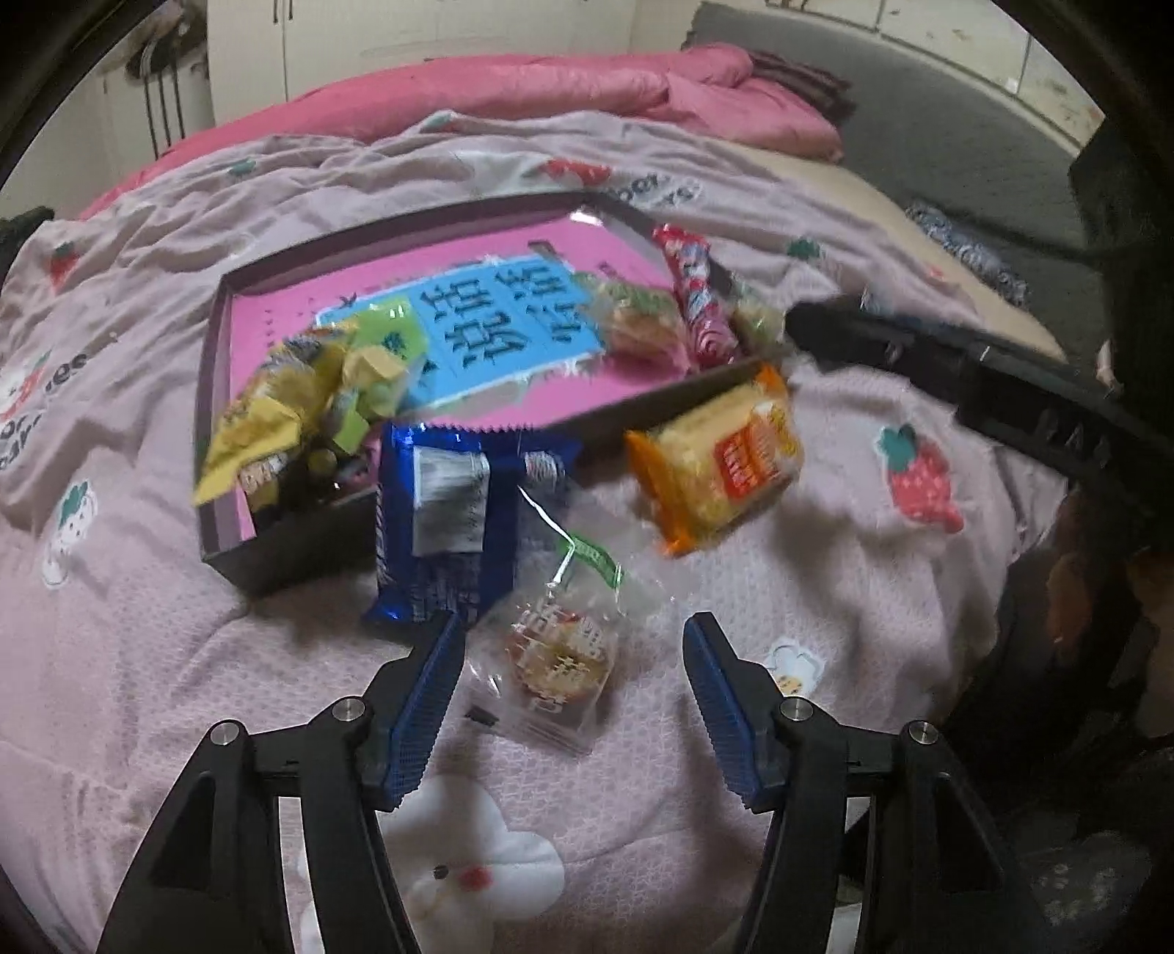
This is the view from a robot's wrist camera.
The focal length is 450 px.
Question: Is the orange cracker pack under 0.02 m across? (yes/no)
Answer: no

Question: Across the image, toward the dark tray at column 309, row 536, which way does the orange cracker pack need to go? Left or right?
Answer: left

Question: Imagine sliding the dark tray at column 309, row 536 to where the blue packet at column 448, row 514 is: how far left/right, up/down and forward/back does it go, by the camera's axes? Report lengths in m. A rough figure will do.
Answer: right: 0.05 m, up: 0.01 m and back: 0.01 m

